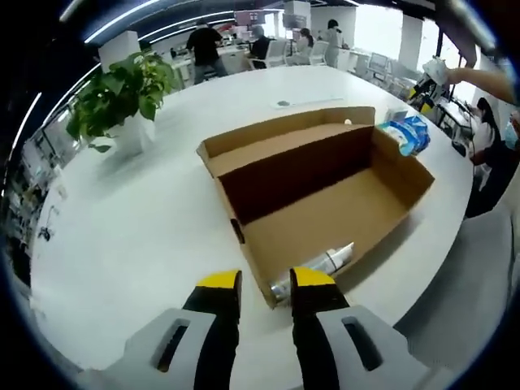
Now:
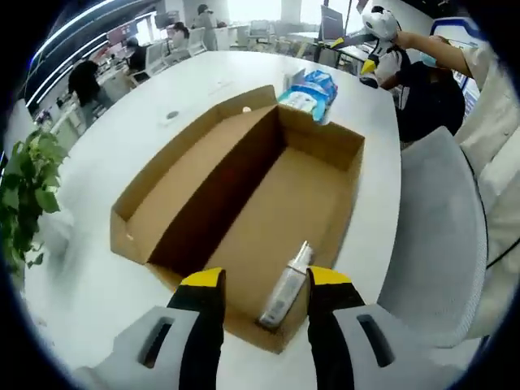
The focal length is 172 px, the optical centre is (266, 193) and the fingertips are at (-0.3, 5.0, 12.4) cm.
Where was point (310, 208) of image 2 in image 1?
[367, 221]
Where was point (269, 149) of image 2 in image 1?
[354, 160]
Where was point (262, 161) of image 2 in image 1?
[344, 166]
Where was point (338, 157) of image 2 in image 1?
[408, 192]
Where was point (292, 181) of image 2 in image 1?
[362, 195]
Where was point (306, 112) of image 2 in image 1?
[395, 139]
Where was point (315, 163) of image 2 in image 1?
[387, 191]
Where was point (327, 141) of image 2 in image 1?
[404, 175]
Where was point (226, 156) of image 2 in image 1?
[315, 141]
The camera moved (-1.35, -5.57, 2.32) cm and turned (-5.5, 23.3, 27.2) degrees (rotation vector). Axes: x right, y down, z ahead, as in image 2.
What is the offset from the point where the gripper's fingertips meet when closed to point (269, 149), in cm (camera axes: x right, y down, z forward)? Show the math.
Same point in image 1: (354, 160)
Lens distortion: too large to triangulate
Depth ~ 29.2 cm
Right of the camera ~ 0.5 cm
Down from the camera ~ -7.7 cm
From the fingertips = (right, down, depth) - fingertips = (0.5, -7.7, 29.2) - (-0.3, 5.0, 12.4) = (0.8, -12.7, 16.8) cm
Would the fingertips close on that exact spot? no
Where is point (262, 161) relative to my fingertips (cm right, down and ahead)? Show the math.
Same point in image 1: (344, 166)
Lens distortion: too large to triangulate
Depth ~ 28.8 cm
Right of the camera = (x - centre x) * depth / focal length = (262 - 266) * 28.8 / 172 = -0.7 cm
Down from the camera = (y - centre y) * depth / focal length = (161 - 193) * 28.8 / 172 = -5.4 cm
From the fingertips = (right, down, depth) - fingertips = (-0.7, -5.4, 28.8) - (-0.3, 5.0, 12.4) = (-0.4, -10.4, 16.4) cm
Would the fingertips close on that exact spot? no
